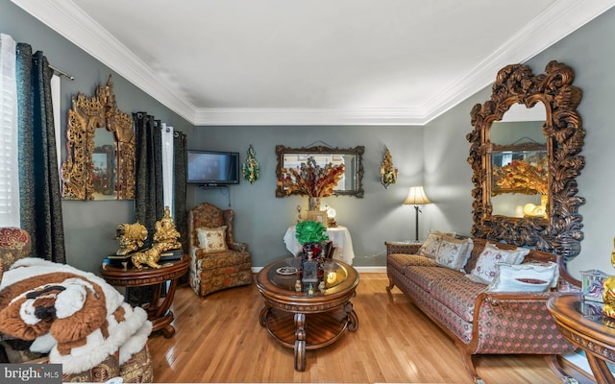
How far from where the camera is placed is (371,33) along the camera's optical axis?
2.11m

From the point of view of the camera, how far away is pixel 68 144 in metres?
1.87

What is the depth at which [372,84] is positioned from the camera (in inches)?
123

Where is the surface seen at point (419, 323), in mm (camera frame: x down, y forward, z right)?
(1368, 2467, 1167)

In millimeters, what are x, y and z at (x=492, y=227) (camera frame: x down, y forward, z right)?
(382, 2580, 2017)

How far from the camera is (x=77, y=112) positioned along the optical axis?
6.30ft

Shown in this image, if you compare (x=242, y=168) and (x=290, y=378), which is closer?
(x=290, y=378)

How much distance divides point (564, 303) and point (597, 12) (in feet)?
6.60

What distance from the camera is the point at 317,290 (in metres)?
1.90

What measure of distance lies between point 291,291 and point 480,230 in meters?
2.32

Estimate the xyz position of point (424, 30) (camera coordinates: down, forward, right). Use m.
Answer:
(-1.43, 2.08, 1.03)

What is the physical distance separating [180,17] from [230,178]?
240 centimetres

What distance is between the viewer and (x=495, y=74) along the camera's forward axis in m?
2.55

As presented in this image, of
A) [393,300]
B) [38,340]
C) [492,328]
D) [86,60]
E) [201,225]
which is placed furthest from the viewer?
[201,225]

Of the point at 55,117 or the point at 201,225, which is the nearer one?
the point at 55,117

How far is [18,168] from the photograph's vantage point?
1.48m

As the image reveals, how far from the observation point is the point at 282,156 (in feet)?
13.4

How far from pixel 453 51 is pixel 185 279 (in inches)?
171

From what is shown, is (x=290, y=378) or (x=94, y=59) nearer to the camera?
(x=290, y=378)

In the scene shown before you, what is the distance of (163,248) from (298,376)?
5.12 ft

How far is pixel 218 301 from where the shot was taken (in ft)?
9.67

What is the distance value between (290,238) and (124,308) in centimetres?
248

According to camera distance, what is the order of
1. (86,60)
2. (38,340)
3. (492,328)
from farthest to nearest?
(86,60) → (492,328) → (38,340)
